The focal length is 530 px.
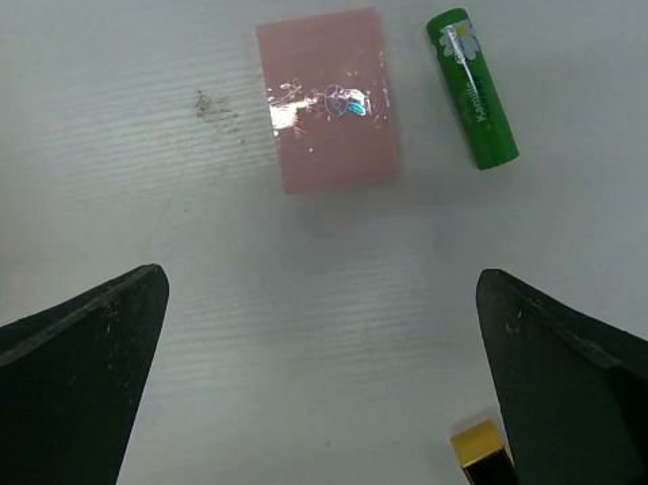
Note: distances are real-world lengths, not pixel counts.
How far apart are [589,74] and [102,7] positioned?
0.22 m

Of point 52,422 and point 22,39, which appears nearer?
point 52,422

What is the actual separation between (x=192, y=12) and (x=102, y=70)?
0.05 metres

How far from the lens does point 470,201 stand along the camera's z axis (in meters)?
0.24

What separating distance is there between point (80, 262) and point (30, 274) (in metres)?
0.03

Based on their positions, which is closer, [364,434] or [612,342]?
[612,342]

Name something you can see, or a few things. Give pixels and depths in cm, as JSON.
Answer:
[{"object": "green tube", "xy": [471, 89], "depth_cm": 21.7}, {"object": "gold-black tube", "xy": [493, 480], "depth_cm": 24.8}, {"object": "pink square compact", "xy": [326, 99], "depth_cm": 22.5}]

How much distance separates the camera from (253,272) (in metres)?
0.25

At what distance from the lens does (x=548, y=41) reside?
22.7 cm

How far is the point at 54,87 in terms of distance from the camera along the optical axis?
0.762ft

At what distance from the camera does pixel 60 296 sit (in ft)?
0.83

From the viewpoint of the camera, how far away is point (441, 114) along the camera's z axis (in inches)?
9.19

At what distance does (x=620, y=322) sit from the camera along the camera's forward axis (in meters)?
0.25

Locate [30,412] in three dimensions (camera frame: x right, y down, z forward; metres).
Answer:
(-0.048, 0.028, 0.088)

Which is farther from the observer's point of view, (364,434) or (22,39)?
(364,434)

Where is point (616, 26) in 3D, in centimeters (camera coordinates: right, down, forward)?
(13.0, -9.6, 22.5)

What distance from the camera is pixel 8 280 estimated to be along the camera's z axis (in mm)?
251

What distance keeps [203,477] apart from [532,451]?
20.6cm
